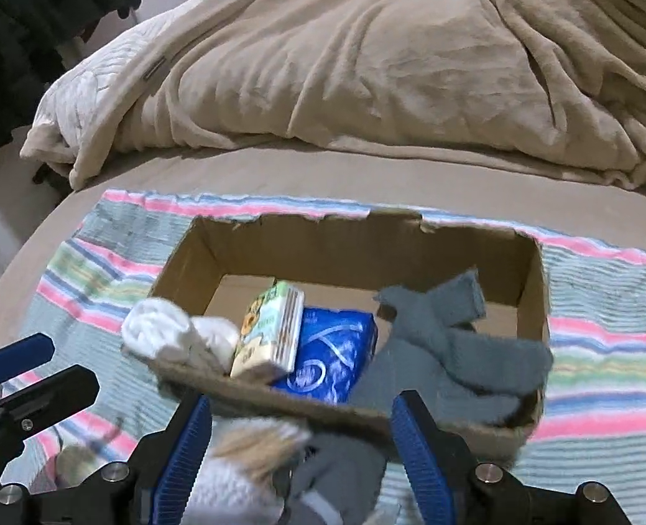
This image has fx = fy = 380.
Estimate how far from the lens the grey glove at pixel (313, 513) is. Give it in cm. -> 14 cm
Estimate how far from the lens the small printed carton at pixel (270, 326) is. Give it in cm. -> 24 cm
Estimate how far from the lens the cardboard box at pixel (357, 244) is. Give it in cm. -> 26 cm
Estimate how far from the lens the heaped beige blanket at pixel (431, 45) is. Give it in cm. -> 38 cm
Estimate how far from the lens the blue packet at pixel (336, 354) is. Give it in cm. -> 24 cm
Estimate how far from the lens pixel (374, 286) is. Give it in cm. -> 29 cm
